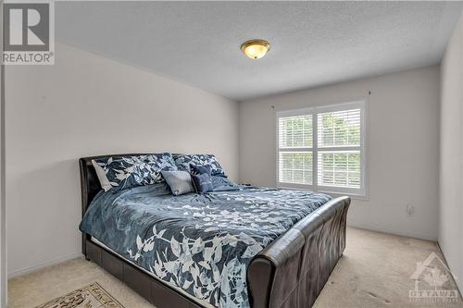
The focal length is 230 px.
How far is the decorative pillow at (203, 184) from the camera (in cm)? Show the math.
Opposite edges: (192, 183), (212, 183)
Actual size ≈ 24.5 cm
Size in the image = 212 - 192 = 20 px
Distance = focal length × actual size / size in the image = 230 × 24.5 / 20 = 281.8 cm
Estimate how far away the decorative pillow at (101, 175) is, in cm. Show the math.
Opposite edges: (93, 159), (106, 191)
Actual size ≈ 37.2 cm
Size in the image = √((106 - 93)² + (191 - 159)²) = 35 px
Distance = focal length × actual size / size in the image = 230 × 37.2 / 35 = 244.5 cm
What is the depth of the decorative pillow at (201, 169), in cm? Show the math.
Opposite edges: (190, 168), (211, 170)
Actual size ≈ 29.3 cm
Size in the image = √((211 - 190)² + (170 - 168)²) = 21 px
Distance = focal length × actual size / size in the image = 230 × 29.3 / 21 = 320.9 cm
